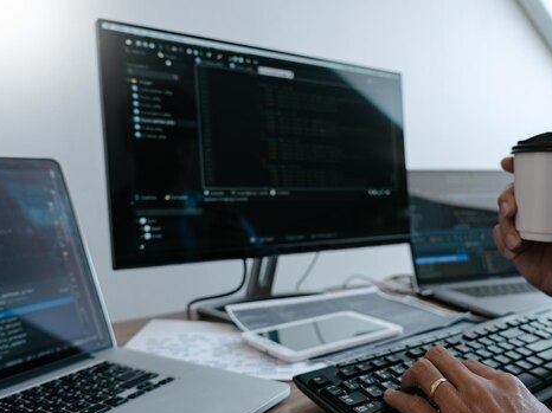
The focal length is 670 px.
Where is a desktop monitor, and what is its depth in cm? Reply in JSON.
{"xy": [244, 150], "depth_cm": 92.8}
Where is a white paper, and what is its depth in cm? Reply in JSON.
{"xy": [213, 348], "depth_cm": 80.6}
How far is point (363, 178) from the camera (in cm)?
105.1
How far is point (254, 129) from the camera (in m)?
0.936
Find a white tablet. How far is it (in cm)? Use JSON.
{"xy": [320, 335], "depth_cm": 81.7}
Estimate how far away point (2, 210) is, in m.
0.688
